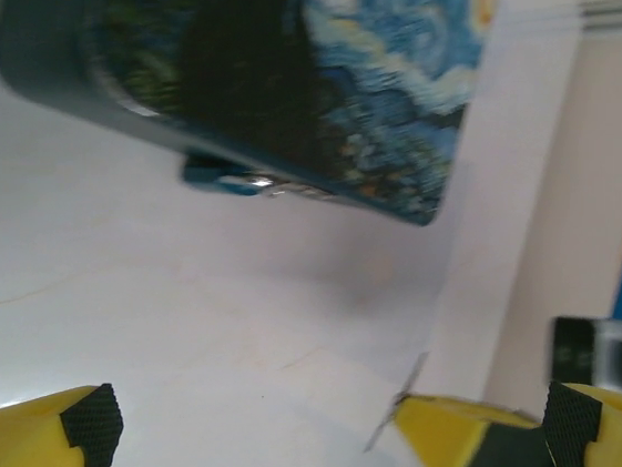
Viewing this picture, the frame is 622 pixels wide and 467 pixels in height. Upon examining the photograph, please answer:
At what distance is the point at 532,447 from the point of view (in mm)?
177

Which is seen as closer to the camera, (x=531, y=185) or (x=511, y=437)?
(x=511, y=437)

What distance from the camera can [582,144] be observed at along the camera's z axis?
642 mm

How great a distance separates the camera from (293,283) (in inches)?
10.18

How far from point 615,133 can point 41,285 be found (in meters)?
0.730

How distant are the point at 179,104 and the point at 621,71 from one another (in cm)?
74.9

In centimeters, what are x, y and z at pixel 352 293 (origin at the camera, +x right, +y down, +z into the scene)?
(2.9, 4.3, 30.8)

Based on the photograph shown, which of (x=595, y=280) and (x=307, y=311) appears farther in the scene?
(x=595, y=280)

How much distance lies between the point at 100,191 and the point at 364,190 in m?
0.099

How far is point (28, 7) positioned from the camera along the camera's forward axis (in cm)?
11.2

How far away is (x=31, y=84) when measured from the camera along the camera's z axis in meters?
0.121

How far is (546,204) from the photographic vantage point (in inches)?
25.90

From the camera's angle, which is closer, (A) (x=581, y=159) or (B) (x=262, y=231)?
(B) (x=262, y=231)

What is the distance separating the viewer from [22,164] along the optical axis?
0.144m

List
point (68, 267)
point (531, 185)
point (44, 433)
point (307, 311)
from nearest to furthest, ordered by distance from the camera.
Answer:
point (44, 433) < point (68, 267) < point (307, 311) < point (531, 185)

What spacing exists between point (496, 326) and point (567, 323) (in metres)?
0.419

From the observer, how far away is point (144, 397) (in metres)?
0.197

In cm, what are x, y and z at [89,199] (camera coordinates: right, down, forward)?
(-8.2, -1.3, 16.2)

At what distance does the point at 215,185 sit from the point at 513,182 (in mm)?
464

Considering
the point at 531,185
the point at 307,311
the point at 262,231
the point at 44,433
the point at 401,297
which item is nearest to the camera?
the point at 44,433

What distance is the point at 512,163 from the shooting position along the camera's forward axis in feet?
1.712

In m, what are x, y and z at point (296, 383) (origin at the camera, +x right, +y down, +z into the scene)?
(-0.009, 0.097, 0.280)

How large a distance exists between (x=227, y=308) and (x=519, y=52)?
42.6 centimetres
